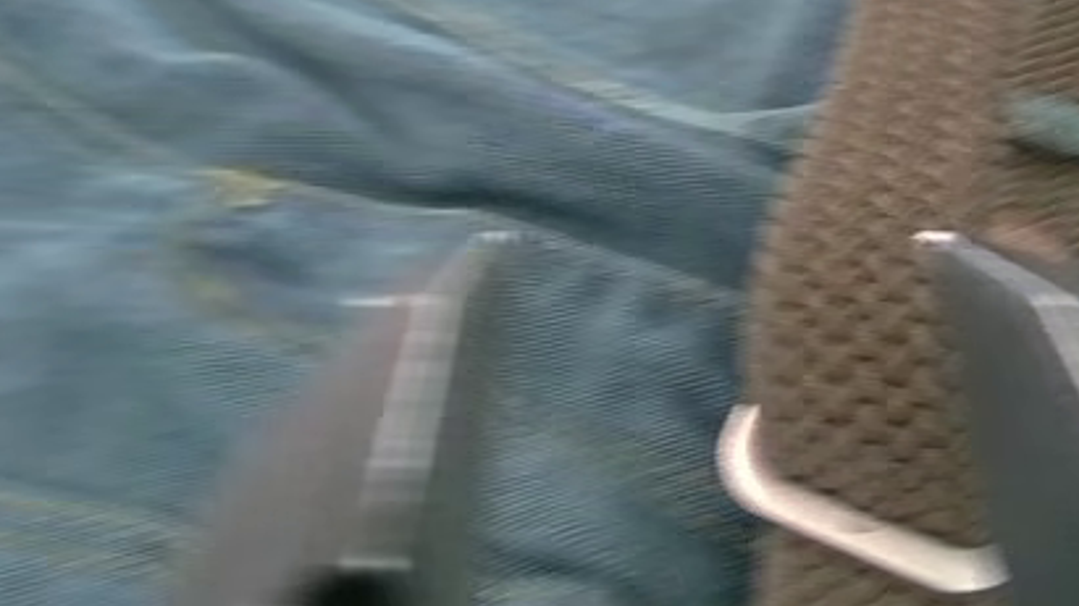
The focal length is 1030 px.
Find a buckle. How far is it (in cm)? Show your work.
Position in the image: (849, 523)
Edge pixels: (720, 438), (974, 592)
Apparent size = √((974 - 720)² + (592 - 438)²) = 297 px
Physical size ≈ 4.0 cm
Distance = focal length · physical size / apparent size = 1030 · 4.0 / 297 = 13.9 cm
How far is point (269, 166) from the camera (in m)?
0.22
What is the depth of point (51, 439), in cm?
17.3
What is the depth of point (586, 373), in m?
0.18
